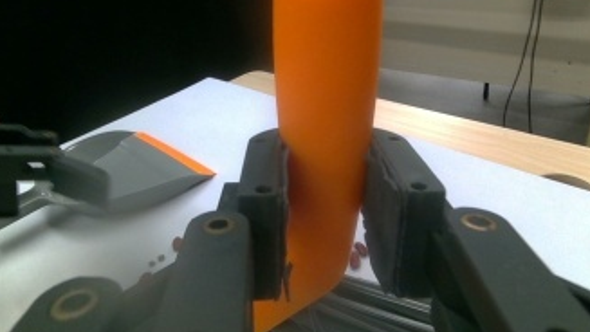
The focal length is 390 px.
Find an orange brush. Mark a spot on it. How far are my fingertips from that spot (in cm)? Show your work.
Where the fingertips would meet: at (319, 161), depth ~ 11.2 cm
Orange brush: at (325, 85), depth ~ 8.2 cm
Forward = object depth - fingertip depth = 8.2 - 11.2 = -3.0 cm
Right of the fingertips ~ -0.1 cm
Down from the fingertips ~ -1.8 cm
Straight-line distance = sqrt(forward**2 + right**2 + down**2) = sqrt((-3.0)**2 + (-0.1)**2 + (-1.8)**2) = 3.5 cm
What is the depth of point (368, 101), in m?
0.087
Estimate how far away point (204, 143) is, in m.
0.499
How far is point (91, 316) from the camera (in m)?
0.052
